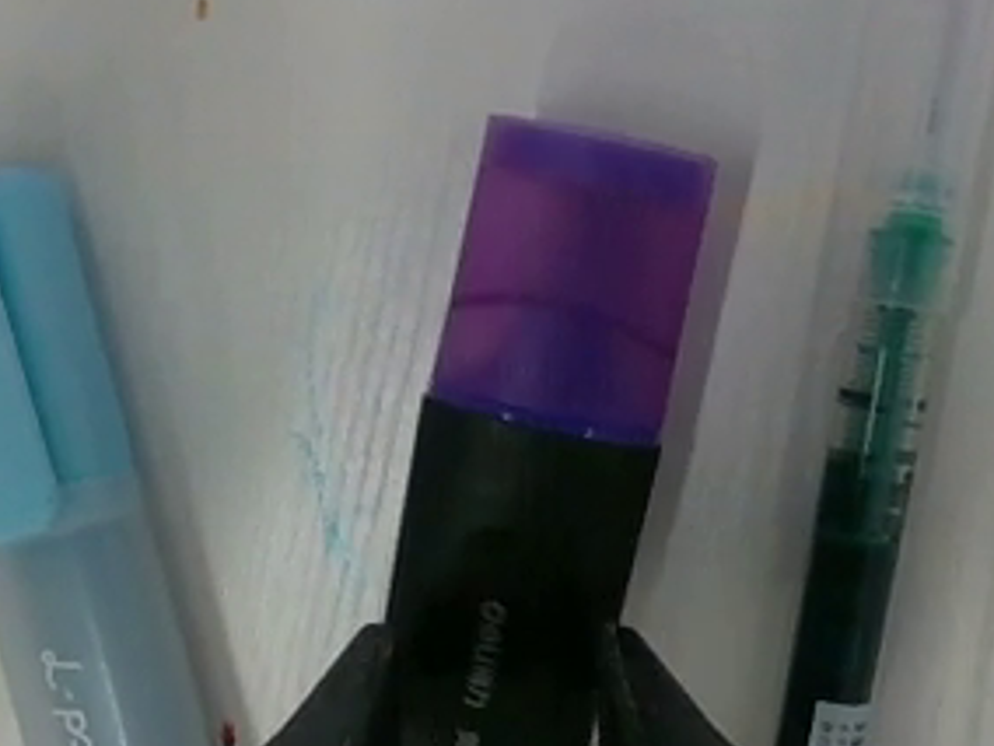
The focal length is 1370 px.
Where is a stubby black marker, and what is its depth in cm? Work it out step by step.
Position in the image: (558, 362)
Endpoints: (400, 555), (619, 599)
Apparent size = sqrt((619 - 400)**2 + (599 - 555)**2) = 223 px
Actual size ~ 2.5 cm
Depth = focal length * actual size / apparent size = 1370 * 2.5 / 223 = 15.4 cm
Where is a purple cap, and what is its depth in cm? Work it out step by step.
Position in the image: (579, 250)
Endpoints: (542, 424), (605, 137)
Apparent size = sqrt((605 - 542)**2 + (424 - 137)**2) = 294 px
Actual size ~ 3.2 cm
Depth = focal length * actual size / apparent size = 1370 * 3.2 / 294 = 14.9 cm
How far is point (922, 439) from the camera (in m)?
0.152
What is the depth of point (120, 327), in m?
0.176
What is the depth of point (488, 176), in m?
0.150
